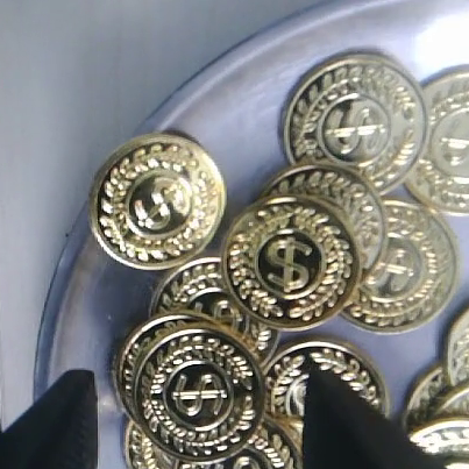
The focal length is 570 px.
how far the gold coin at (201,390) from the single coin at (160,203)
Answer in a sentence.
I'd say 49 mm.
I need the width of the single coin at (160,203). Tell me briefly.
About 34 mm across.
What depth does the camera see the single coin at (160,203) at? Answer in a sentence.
The depth is 141 mm.
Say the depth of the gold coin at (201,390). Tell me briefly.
Looks like 147 mm.
